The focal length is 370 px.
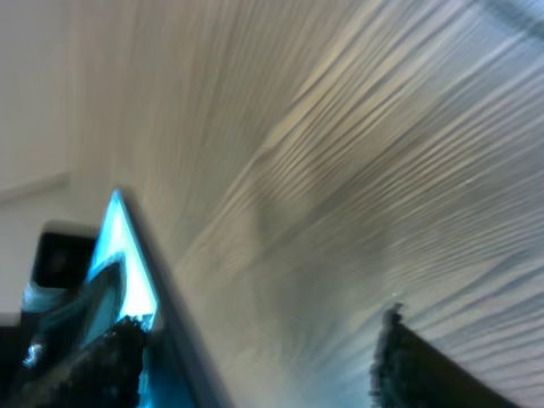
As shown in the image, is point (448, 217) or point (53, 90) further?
point (53, 90)

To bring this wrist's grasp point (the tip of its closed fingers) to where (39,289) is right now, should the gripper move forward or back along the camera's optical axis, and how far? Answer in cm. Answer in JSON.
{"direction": "forward", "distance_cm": 10.4}

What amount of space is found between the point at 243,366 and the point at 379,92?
0.470 metres

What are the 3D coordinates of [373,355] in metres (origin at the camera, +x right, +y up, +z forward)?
(0.090, -0.134, 0.326)

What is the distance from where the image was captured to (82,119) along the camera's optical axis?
0.662 metres

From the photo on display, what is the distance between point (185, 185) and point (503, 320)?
35.8 cm

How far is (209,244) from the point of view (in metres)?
0.478

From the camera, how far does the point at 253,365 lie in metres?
0.526

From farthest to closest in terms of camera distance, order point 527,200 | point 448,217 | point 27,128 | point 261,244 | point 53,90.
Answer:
point 27,128, point 53,90, point 261,244, point 448,217, point 527,200

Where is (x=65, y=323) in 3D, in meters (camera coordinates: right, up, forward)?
(-0.089, -0.052, 0.157)

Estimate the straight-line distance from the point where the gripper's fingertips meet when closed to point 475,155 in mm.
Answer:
164

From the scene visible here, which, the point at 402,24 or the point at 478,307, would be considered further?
the point at 478,307

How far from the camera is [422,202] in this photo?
0.234 meters

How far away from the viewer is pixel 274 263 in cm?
38.4

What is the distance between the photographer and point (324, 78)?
250 millimetres

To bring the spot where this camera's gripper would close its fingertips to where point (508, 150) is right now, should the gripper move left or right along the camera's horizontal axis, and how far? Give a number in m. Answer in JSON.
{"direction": "right", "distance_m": 0.121}

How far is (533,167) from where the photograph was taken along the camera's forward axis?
18.2cm

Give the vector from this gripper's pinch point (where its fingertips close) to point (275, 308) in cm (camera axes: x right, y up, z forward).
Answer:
(0.5, -8.4, 32.2)

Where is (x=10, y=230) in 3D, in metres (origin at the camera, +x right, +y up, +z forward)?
(-0.631, -0.064, 0.876)

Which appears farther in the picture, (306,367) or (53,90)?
(53,90)

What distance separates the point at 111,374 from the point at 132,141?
506 millimetres

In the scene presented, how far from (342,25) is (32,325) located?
0.232 m

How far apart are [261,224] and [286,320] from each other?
0.117 m

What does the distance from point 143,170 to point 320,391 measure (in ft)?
1.251

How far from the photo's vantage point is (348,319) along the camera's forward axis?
0.331 m

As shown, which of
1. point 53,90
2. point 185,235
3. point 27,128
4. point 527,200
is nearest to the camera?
point 527,200

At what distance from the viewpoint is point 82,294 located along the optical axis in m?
0.151
